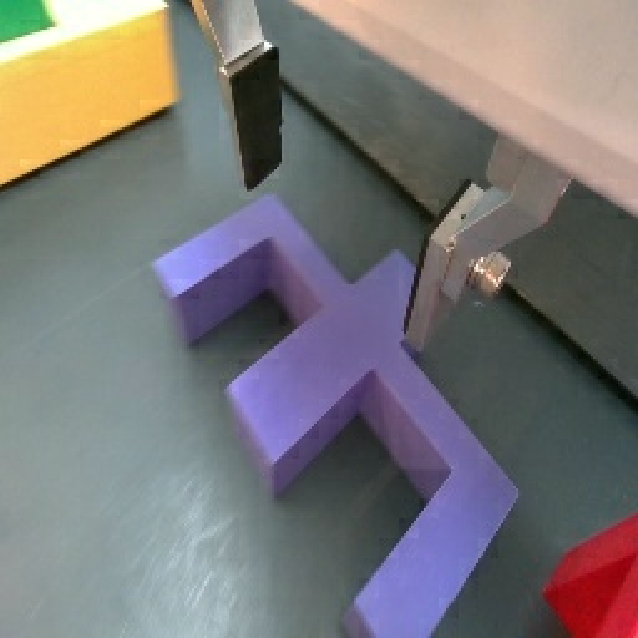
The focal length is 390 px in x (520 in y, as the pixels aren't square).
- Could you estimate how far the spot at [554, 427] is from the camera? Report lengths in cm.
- 19.0cm
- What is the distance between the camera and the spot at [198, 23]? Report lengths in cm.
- 35.6cm
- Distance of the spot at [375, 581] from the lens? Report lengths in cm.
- 12.4cm
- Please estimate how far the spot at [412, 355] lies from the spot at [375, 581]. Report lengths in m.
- 0.098m
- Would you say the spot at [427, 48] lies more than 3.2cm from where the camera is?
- yes
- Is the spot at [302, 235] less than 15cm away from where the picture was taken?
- no
